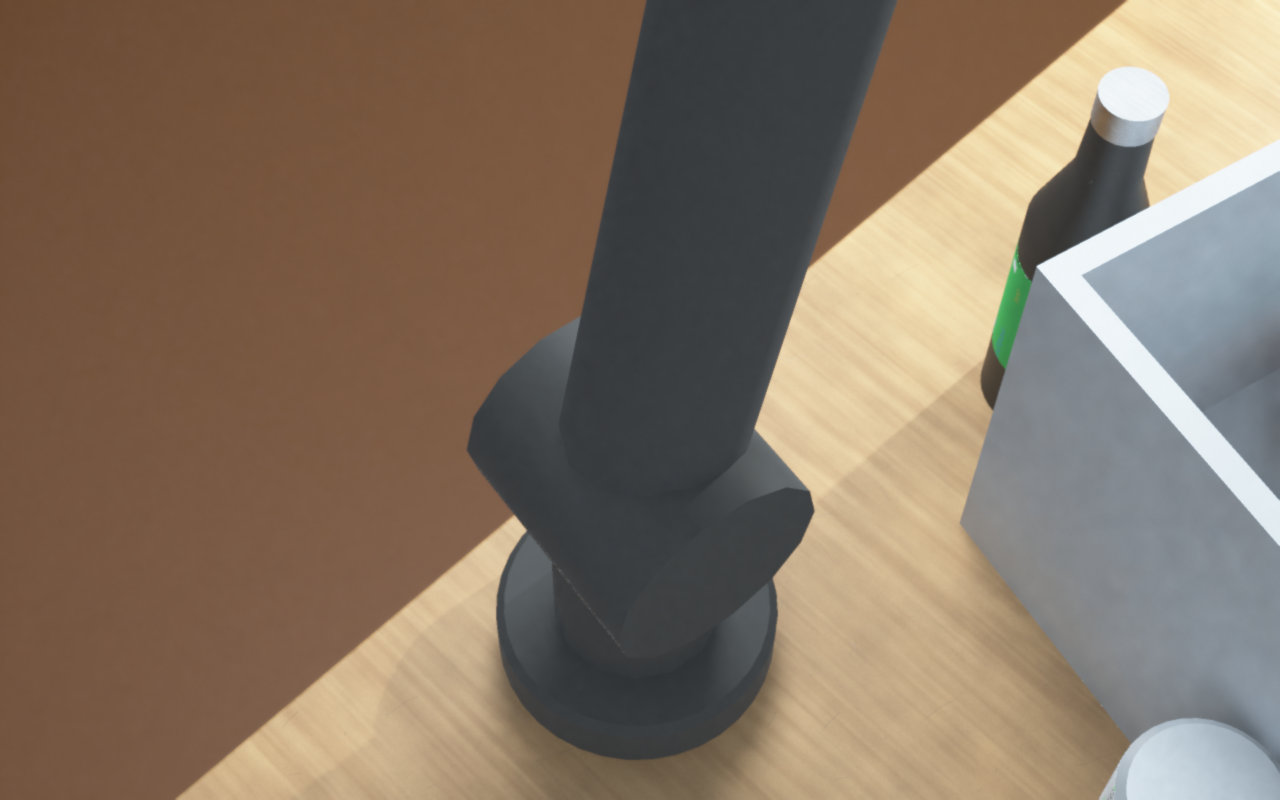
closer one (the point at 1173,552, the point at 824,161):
the point at 824,161
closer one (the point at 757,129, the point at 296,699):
the point at 757,129
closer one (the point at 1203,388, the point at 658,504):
the point at 658,504
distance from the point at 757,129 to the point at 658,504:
201 millimetres
